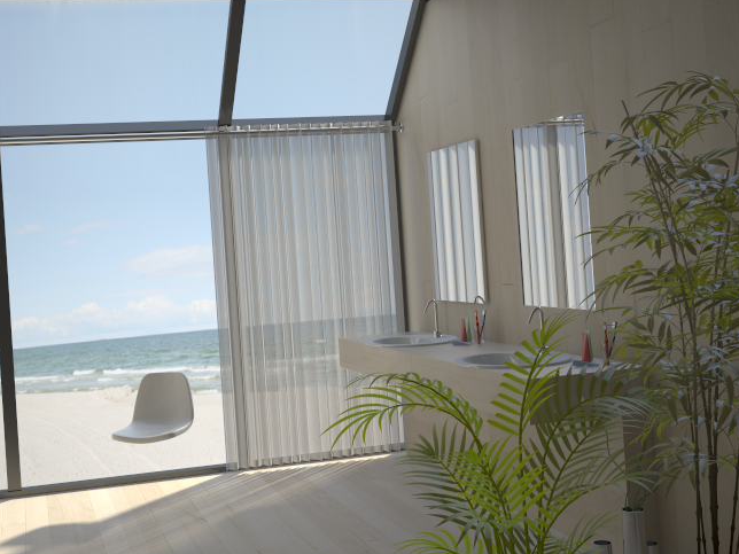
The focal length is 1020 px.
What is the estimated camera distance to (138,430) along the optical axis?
5.56 metres

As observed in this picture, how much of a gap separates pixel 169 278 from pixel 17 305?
239 cm

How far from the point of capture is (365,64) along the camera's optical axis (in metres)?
16.4

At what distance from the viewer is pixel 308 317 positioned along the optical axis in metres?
6.25

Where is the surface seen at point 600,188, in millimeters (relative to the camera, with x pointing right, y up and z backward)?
(968, 373, -4347)

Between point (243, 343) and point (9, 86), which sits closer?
point (243, 343)

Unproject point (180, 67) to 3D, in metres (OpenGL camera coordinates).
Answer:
(-3.04, 3.38, -16.09)

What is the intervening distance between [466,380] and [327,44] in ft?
41.4

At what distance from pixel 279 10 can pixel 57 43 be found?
3.57 m

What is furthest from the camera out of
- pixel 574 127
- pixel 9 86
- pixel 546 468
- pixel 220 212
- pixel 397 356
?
pixel 9 86

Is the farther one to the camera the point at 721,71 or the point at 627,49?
the point at 627,49

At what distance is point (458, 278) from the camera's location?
5725 millimetres

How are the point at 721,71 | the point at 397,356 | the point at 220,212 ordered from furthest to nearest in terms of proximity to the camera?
the point at 220,212
the point at 397,356
the point at 721,71

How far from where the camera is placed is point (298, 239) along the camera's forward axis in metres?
6.25

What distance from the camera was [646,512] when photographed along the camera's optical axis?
162 inches

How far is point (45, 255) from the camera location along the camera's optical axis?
15.6 m

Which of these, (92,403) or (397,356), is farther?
(92,403)

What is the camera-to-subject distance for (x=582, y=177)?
4.48 m

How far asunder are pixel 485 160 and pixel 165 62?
11717 millimetres

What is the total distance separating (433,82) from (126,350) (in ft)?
36.6

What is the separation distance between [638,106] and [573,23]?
610 mm

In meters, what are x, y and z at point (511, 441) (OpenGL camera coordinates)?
(0.68, -0.79, -5.01)

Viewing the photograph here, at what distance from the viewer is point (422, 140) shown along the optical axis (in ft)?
20.1
